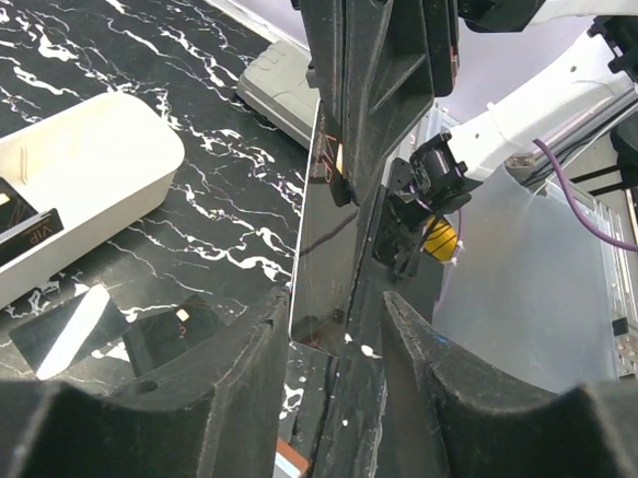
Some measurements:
Prompt: Is the spot at <58, 106> more distant from the camera than 300 mm?
Response: yep

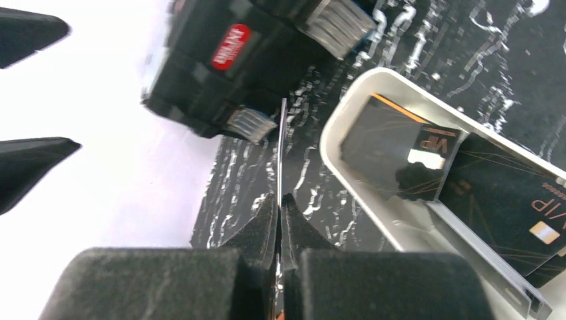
Prompt: Is the spot at <416, 167> more distant from the camera than 130 mm?
Response: yep

